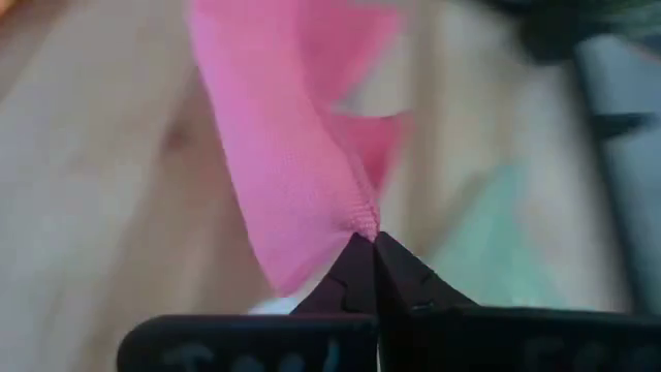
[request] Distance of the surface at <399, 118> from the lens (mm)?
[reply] 290 millimetres.
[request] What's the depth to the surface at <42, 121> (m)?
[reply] 0.195 metres.
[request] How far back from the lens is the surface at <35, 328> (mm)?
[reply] 162 millimetres.
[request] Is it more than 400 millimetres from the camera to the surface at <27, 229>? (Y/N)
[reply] N.
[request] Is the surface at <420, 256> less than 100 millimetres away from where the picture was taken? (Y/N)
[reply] N.
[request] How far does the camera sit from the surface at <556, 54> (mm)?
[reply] 382 millimetres.
